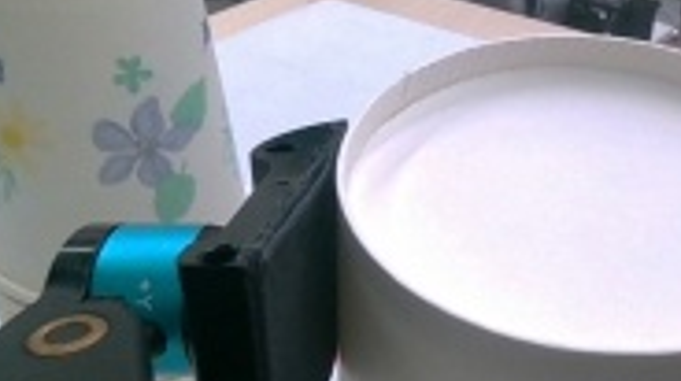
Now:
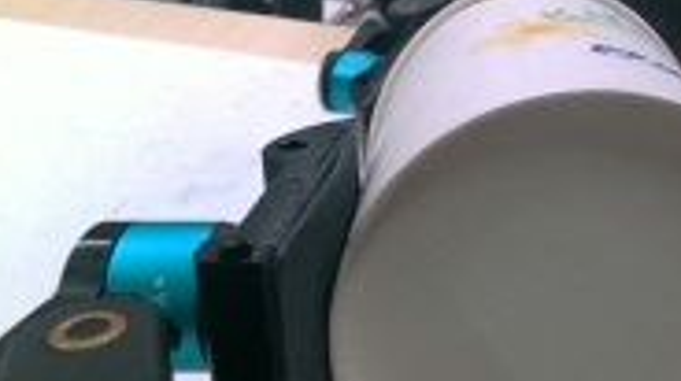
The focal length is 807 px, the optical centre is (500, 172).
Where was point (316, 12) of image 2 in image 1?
[645, 34]
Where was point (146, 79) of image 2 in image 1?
hidden
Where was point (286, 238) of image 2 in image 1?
on the gripper
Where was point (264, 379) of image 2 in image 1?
on the gripper
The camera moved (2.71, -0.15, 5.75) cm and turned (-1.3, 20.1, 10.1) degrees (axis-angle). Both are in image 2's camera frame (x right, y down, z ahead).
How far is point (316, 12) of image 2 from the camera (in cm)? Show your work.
Match in image 1: (645, 34)
Lens distortion: small
Corrected for the turn = (645, 34) rotated by (1.3, -20.1, -10.1) degrees = (332, 16)
Parallax in x = 332 - 316 = 16 px
Pixels from centre = 332 - 500 = -168 px
Depth = (focal length * move right - pixels from centre * move ahead) / parallax = (807 * 2.71 - (-168) * 5.75) / 16 = (2186.97 - (-966)) / 16 = 3152.97 / 16 = 197.1 cm
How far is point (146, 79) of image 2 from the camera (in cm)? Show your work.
Match in image 1: hidden, so can't triangulate
Depth ≈ 45.9 cm
